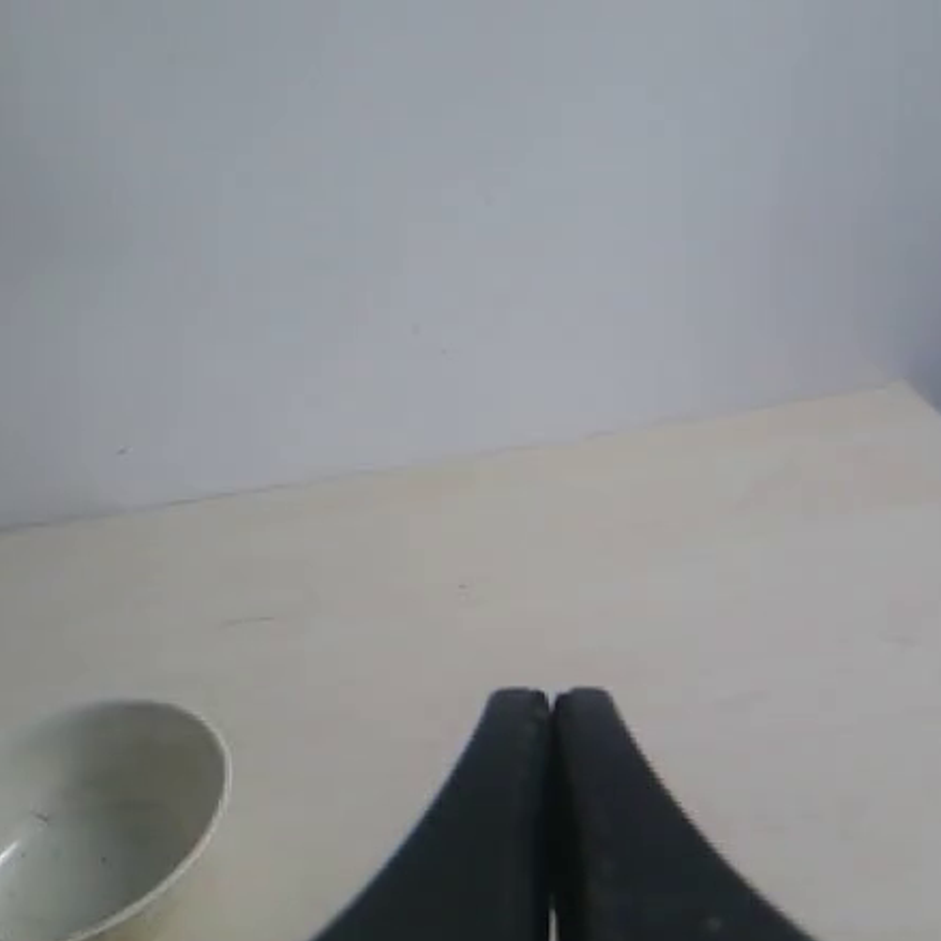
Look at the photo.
<question>What two moves in the plane at right angles to the fingers would put the TCP in line with the white bowl at [54, 839], in mm? Just the number. Positive means left and up.</question>
<answer>202, -226</answer>
<question>Forward distance along the tool axis, fingertips to the white bowl at [54, 839], in mm? Just the number.</question>
<answer>267</answer>
